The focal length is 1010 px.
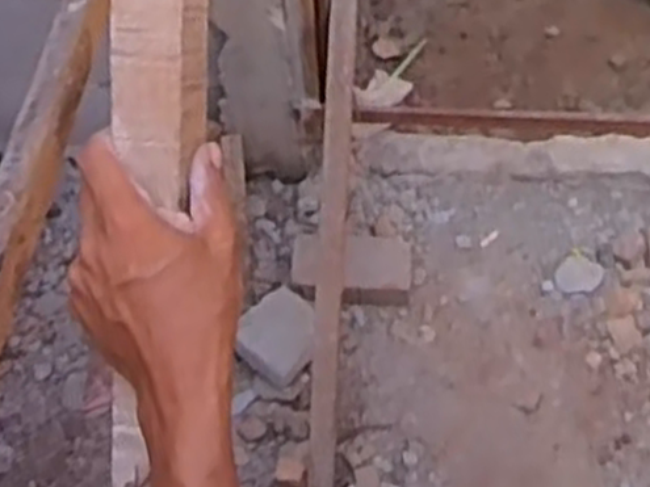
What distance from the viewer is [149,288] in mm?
514

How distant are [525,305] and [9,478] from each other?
0.95 metres

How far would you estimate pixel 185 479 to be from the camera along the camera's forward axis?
490mm

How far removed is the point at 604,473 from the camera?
66.71 inches

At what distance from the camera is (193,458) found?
494 millimetres

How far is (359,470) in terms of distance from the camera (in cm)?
168.3

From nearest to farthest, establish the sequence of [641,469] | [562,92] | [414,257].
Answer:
[641,469] < [414,257] < [562,92]

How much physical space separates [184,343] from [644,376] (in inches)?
56.26

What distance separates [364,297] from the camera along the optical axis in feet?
5.74

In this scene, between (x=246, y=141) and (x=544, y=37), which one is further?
(x=544, y=37)

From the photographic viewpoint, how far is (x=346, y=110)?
157.4 centimetres

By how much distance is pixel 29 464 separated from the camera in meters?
1.70

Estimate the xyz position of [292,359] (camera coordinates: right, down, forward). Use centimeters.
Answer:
(-5.6, 19.9, 173.4)

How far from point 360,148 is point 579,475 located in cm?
72.3

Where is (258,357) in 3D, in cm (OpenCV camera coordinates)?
(-11.5, 19.6, 173.1)

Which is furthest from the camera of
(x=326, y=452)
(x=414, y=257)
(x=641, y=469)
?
(x=414, y=257)

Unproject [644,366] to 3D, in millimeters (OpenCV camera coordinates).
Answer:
(566, 219, 1781)

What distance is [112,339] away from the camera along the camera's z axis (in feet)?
1.72

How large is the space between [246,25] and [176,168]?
1057mm

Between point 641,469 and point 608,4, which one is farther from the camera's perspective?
point 608,4

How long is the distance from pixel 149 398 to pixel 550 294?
142.8cm

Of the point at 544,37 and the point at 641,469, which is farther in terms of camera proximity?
the point at 544,37

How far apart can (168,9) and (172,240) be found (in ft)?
0.39
